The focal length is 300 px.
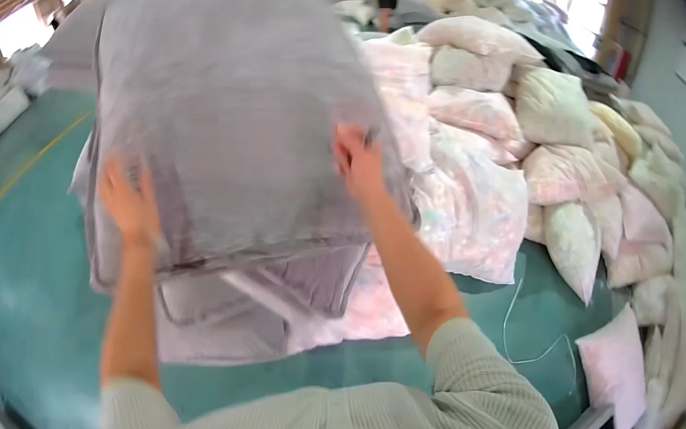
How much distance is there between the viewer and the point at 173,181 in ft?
1.416

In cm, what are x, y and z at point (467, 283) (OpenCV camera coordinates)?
(81.0, 42.6, 174.1)

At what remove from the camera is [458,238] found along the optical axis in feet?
4.984

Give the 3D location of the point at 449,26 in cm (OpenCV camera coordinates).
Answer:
(92.1, -148.7, 192.2)

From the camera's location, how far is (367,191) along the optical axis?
43.2 cm

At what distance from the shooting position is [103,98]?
1.400 feet

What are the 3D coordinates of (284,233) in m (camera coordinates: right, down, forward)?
(-0.114, 0.038, 0.568)

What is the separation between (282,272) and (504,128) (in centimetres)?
182.8

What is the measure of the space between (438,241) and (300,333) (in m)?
0.847

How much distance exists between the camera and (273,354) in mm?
1154

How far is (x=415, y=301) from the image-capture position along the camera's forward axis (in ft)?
1.254

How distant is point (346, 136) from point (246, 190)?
195 millimetres

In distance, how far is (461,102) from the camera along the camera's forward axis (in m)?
1.781

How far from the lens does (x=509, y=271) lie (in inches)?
65.17

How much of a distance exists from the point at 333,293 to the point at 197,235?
0.517m

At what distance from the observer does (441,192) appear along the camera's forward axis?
4.873ft
